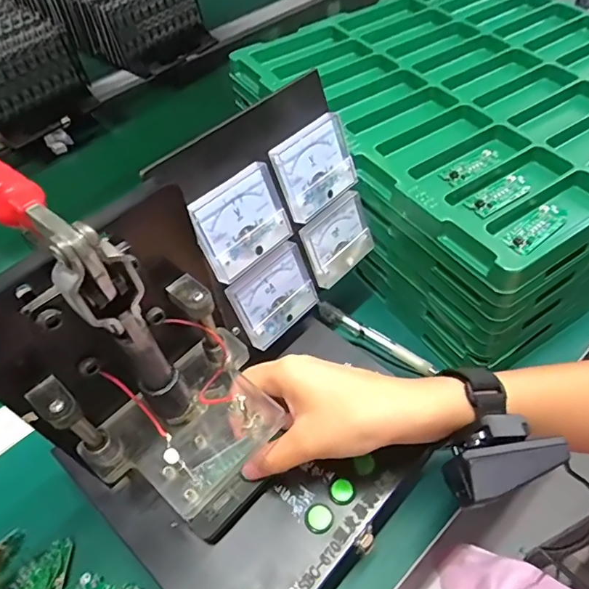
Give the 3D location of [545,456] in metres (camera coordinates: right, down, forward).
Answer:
(0.145, 0.093, 0.266)

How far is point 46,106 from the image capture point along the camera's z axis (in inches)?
27.92

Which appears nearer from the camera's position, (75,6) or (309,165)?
(309,165)

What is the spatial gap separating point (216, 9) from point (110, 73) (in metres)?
0.59

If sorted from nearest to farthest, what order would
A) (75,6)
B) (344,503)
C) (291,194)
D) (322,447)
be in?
(322,447), (344,503), (291,194), (75,6)

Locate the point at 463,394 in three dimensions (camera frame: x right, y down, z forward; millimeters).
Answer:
(104, 62, 287)

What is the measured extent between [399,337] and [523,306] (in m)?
0.15

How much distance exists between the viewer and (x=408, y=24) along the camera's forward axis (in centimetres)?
63.1

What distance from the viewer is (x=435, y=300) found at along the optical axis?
40.4 cm

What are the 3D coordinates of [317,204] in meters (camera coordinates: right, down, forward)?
(0.018, -0.067, 0.366)

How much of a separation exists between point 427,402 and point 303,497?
109 millimetres

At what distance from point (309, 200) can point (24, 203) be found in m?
0.21

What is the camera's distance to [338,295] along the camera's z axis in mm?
533

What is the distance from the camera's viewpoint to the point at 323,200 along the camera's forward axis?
1.211ft

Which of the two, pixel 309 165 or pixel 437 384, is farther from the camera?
pixel 309 165

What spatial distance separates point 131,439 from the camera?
28.1cm

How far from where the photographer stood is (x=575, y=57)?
1.886ft

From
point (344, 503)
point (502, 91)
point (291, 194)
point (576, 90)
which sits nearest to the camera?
point (344, 503)

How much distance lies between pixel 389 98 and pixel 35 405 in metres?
0.46

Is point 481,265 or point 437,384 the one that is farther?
point 481,265

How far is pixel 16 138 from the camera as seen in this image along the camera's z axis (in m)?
0.67

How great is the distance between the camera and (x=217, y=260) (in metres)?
0.32

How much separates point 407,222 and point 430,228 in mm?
25
